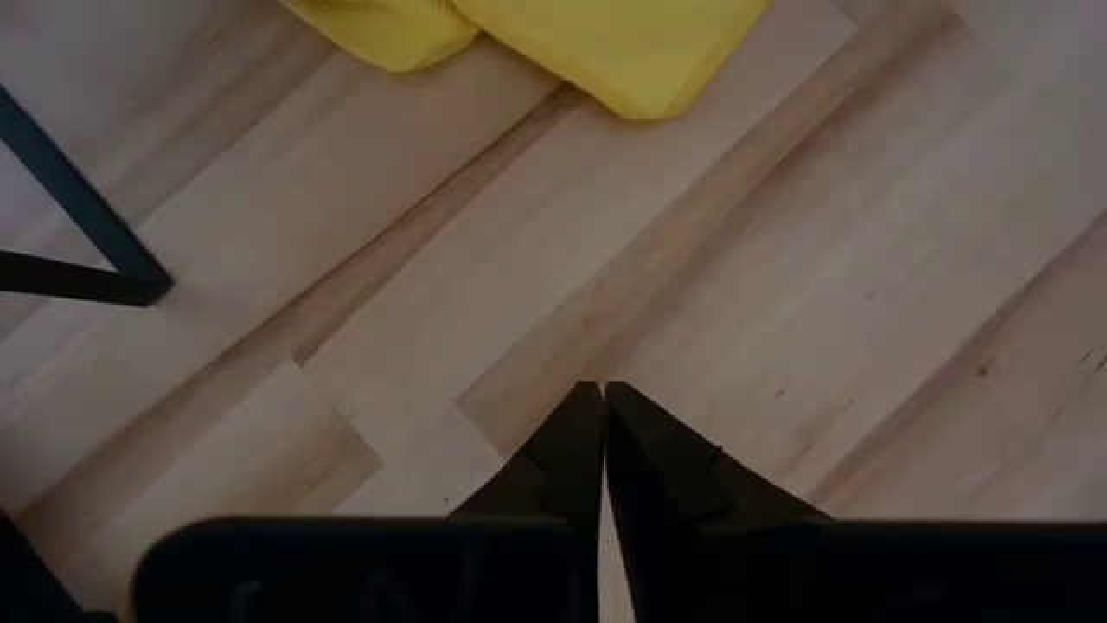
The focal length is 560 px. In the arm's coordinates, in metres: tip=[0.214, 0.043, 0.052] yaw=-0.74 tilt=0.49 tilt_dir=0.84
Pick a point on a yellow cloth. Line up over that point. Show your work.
Yellow cloth: at (640, 51)
Where the gripper would land: (592, 409)
Error right in the image ≈ 0.014 m
Error up in the image ≈ 0.103 m
Image right, in the arm's axes = (cos(yaw), sin(yaw)) = (cos(-0.74), sin(-0.74)) = (0.738, -0.674)
Image up, in the arm's axes = (-sin(yaw), cos(yaw)) = (0.674, 0.738)
Move = error right × image right + error up × image up = 0.014 × (0.738, -0.674) + 0.103 × (0.674, 0.738) = (0.080, 0.067) m
Target = tip + move = (0.214, 0.043) + (0.080, 0.067) = (0.294, 0.110) m
Distance to move = √(0.080² + 0.067²) = 0.104 m
Already lined up (within 0.02 m)? 0.104 ≥ 0.02, so no
